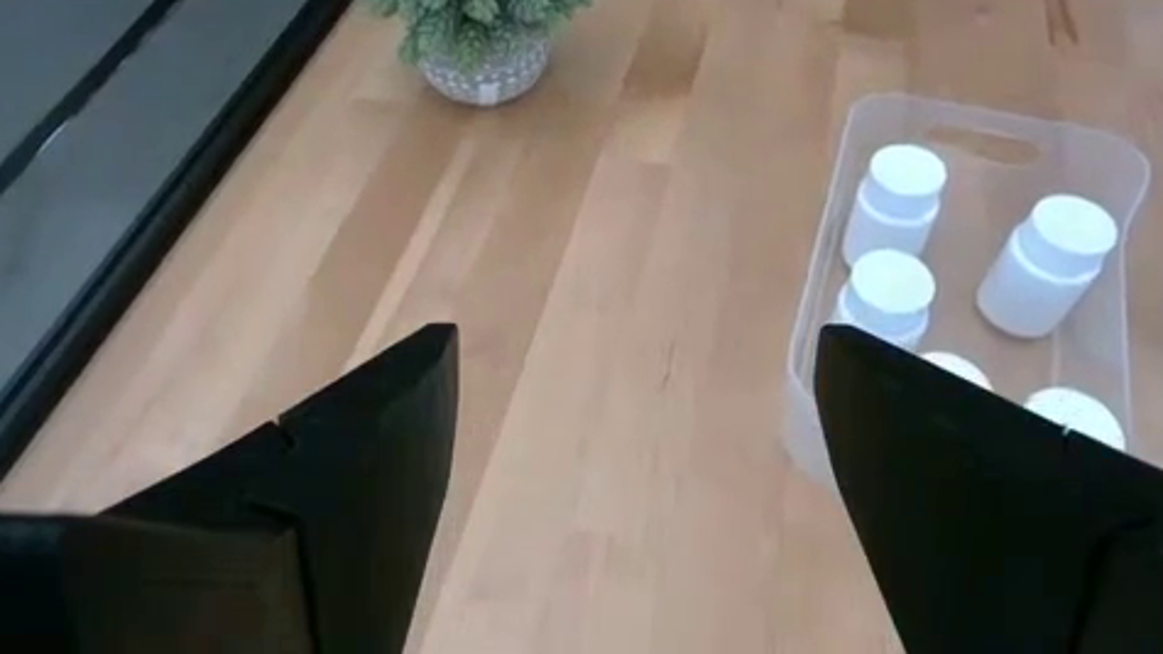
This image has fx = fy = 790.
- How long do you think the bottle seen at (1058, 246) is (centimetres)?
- 7.9 cm
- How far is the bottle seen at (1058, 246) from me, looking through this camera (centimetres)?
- 37.0 cm
